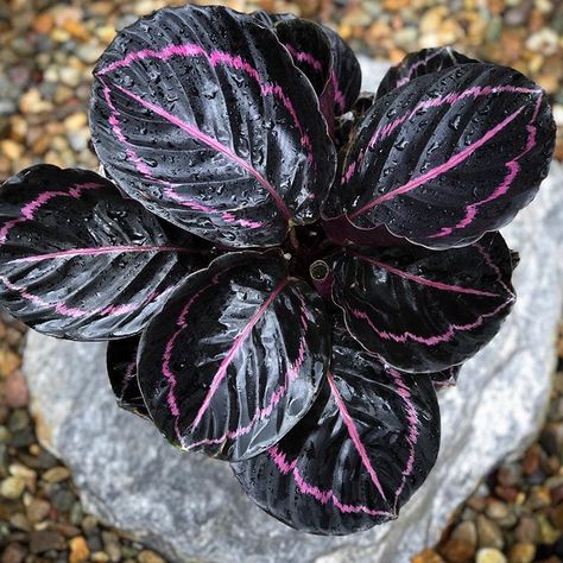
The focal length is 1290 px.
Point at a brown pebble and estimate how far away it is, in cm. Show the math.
Pixel: (17, 391)
Edge pixels: (16, 369), (17, 407)
Size in pixels = sqrt((17 - 16)^2 + (407 - 369)^2) = 38 px
Real size: about 2.3 cm
Depth = focal length * real size / size in pixels = 1290 * 2.3 / 38 = 78.1 cm
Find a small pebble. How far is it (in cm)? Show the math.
Pixel: (45, 541)
Edge pixels: (30, 542), (63, 541)
Size in pixels = sqrt((63 - 30)^2 + (542 - 541)^2) = 33 px
Real size: about 1.9 cm
Depth = focal length * real size / size in pixels = 1290 * 1.9 / 33 = 74.3 cm
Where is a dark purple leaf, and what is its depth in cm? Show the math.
Pixel: (212, 125)
Edge pixels: (119, 37), (311, 220)
Size in pixels = sqrt((311 - 119)^2 + (220 - 37)^2) = 265 px
Real size: about 11.2 cm
Depth = focal length * real size / size in pixels = 1290 * 11.2 / 265 = 54.5 cm
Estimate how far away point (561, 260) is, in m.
0.777
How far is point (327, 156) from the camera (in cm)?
55.7
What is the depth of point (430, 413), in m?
0.585
